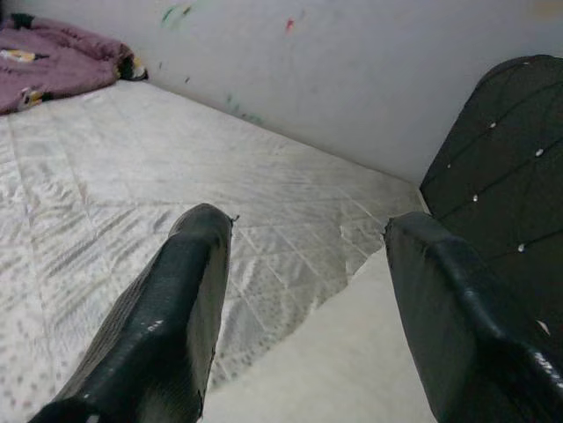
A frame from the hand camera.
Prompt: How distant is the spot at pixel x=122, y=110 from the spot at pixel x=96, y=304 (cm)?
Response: 79.1

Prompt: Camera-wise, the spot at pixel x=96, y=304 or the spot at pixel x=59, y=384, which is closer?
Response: spot at pixel x=59, y=384

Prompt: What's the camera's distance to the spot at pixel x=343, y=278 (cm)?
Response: 76.8

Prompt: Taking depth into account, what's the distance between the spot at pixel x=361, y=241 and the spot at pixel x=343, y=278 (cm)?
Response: 17.8

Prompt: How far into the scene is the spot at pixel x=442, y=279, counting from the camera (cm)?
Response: 6.8

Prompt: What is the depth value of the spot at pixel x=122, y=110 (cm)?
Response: 112.9

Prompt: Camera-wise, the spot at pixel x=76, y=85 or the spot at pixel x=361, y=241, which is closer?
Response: spot at pixel x=361, y=241

